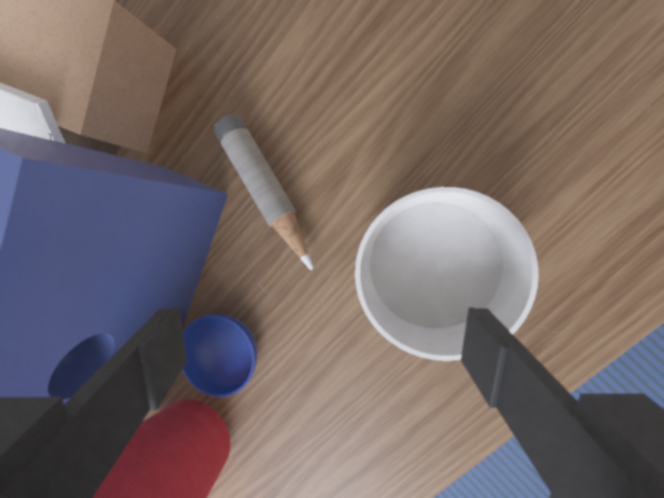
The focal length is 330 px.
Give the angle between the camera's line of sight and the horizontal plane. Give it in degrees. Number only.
78
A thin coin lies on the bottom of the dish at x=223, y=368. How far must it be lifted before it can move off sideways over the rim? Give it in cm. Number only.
0.8
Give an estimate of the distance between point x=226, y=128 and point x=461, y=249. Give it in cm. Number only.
14.0
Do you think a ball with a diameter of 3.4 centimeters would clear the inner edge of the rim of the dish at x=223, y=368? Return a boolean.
True
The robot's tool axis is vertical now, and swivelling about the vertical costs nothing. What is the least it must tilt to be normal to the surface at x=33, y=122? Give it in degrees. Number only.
37
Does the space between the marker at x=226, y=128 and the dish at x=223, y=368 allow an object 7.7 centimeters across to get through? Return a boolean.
False
